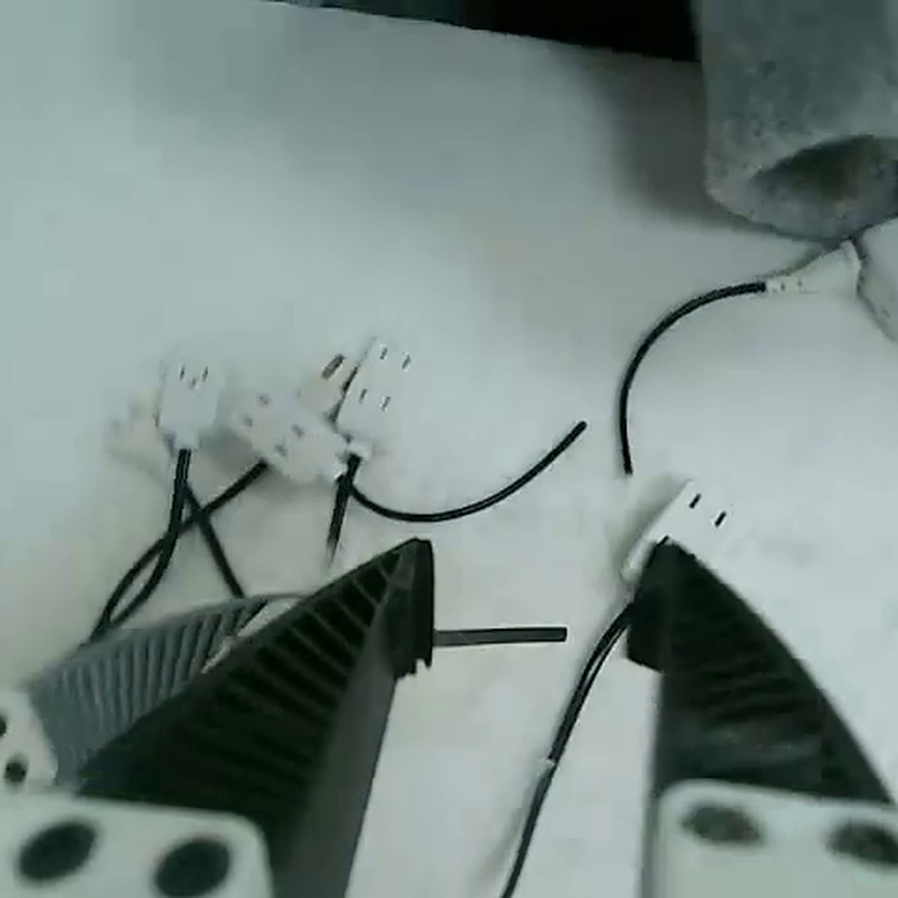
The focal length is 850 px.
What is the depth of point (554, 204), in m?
0.440
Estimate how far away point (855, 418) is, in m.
0.359
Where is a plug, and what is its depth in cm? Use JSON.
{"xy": [193, 382], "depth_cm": 43.6}
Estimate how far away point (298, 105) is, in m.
0.506
